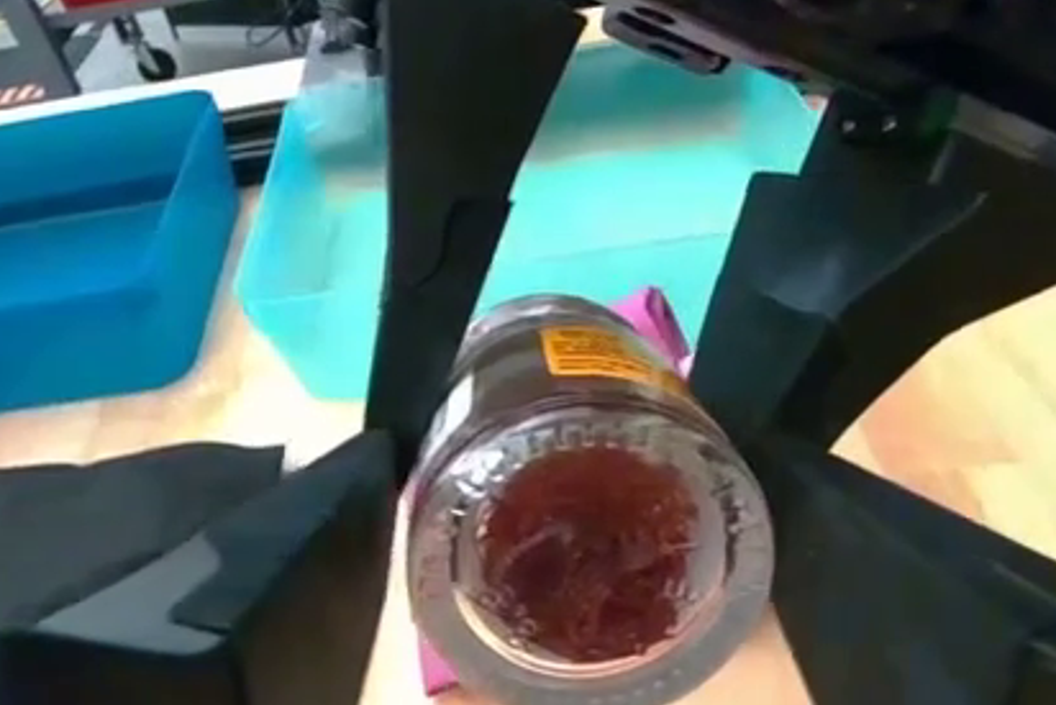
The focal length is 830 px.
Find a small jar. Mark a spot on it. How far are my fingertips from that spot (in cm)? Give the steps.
Where the fingertips would meet: at (573, 479), depth ≈ 11.0 cm
Small jar: at (588, 570), depth ≈ 8.9 cm
Forward = object depth - fingertip depth = 8.9 - 11.0 = -2.1 cm
Right of the fingertips ≈ 0.0 cm
Down from the fingertips ≈ 0.6 cm
Total distance = √(forward² + right² + down²) = √((-2.1)² + 0.0² + 0.6²) = 2.2 cm
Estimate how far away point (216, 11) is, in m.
2.809
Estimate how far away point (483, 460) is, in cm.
8.6
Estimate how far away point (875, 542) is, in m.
0.077
